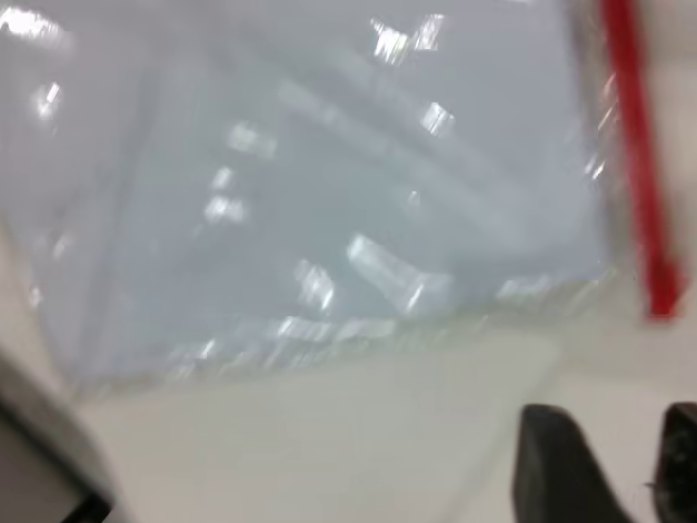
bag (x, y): (327, 184)
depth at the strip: 20.1 cm
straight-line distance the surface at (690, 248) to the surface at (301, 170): 12.3 cm
